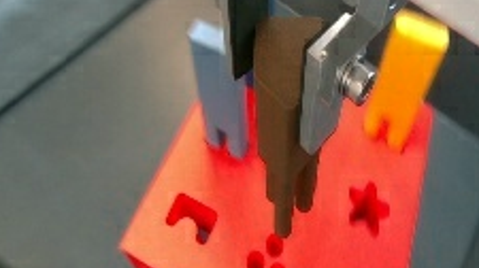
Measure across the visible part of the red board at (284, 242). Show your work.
Real span ~ 23.8 cm
Endpoints: (134, 218), (407, 262)
Span in the image = sqrt((407 - 134)**2 + (262 - 218)**2) = 277 px
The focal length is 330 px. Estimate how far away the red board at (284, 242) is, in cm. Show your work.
Distance from the camera = focal length * real span / span in the image = 330 * 23.8 / 277 = 28.4 cm
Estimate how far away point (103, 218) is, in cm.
35.0
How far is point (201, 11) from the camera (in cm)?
48.8
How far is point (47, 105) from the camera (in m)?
0.41
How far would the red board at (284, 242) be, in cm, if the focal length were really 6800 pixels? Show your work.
Distance from the camera = focal length * real span / span in the image = 6800 * 23.8 / 277 = 584.3 cm
